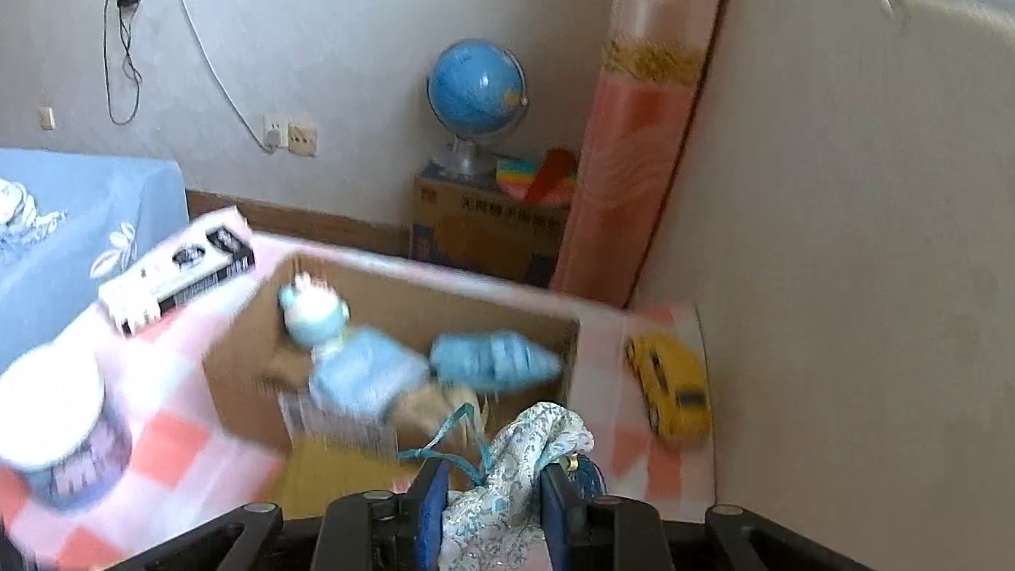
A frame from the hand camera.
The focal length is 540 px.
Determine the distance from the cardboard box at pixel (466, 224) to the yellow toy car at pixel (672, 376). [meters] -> Around 0.780 meters, point to point.
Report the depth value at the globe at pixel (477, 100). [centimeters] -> Depth: 97.3 centimeters.
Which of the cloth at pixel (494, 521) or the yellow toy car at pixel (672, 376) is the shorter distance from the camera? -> The cloth, I think.
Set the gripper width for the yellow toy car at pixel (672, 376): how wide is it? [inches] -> 2.1 inches
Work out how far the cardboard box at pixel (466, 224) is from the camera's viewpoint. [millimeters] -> Around 1107 millimeters.
